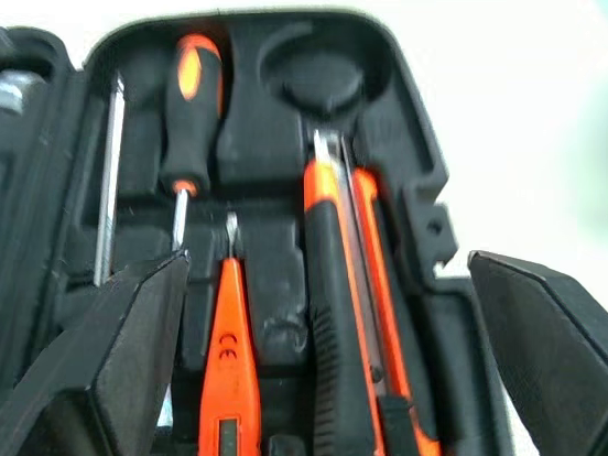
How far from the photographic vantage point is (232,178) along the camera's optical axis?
169 mm

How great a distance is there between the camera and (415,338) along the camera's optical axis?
0.137m

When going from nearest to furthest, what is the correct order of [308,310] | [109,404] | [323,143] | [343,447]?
[109,404] → [343,447] → [308,310] → [323,143]

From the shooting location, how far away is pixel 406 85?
0.598 feet

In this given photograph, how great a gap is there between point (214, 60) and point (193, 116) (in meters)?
0.038

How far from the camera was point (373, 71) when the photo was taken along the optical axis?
20.0cm

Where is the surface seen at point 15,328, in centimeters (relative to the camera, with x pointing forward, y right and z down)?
(12.8, -8.8, 3.1)

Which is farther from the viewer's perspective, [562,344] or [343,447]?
[343,447]

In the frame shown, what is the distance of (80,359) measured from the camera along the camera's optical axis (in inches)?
2.32

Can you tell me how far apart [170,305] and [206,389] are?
0.047 m

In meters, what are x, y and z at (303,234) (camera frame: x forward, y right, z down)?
(0.156, 0.000, 0.002)

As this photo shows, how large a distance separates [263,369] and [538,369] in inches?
3.22

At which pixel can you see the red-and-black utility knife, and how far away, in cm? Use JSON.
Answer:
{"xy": [333, 340], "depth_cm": 13.0}

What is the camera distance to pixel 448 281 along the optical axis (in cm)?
14.0

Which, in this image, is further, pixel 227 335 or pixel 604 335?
pixel 227 335

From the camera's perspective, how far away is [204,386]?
0.126 m

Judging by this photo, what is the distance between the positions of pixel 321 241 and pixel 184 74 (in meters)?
0.103

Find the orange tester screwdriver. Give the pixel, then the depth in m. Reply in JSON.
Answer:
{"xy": [227, 386], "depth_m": 0.125}

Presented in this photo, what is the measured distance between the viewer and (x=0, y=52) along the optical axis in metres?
0.203
